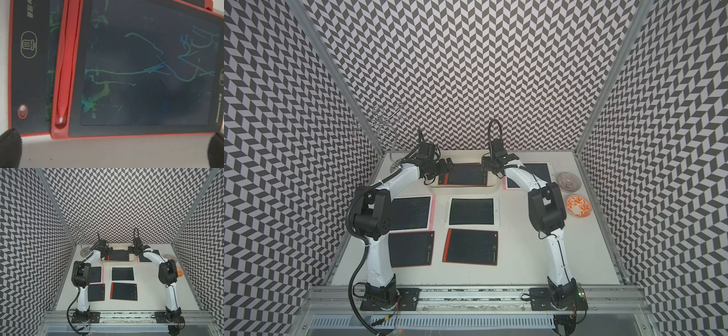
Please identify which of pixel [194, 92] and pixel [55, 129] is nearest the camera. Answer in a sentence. Of pixel [55, 129] and pixel [194, 92], the one nearer the lens is pixel [55, 129].
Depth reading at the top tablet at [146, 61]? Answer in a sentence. The distance from the camera to the top tablet at [146, 61] comes out to 20.2 cm.
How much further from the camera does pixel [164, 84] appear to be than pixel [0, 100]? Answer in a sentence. The range offset of pixel [164, 84] beyond pixel [0, 100] is 6.7 cm.
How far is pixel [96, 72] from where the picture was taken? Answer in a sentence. The distance from the camera to pixel [96, 72] comes out to 17.7 cm.
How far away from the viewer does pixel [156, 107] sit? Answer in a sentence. The estimated depth of pixel [156, 107] from the camera is 21.6 cm.
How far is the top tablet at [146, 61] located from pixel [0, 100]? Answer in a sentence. The 3D distance between the top tablet at [146, 61] and pixel [0, 100] comes to 14.7 cm.
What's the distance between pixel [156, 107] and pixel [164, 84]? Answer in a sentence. Going straight from pixel [156, 107] to pixel [164, 84] covers 2.6 cm.
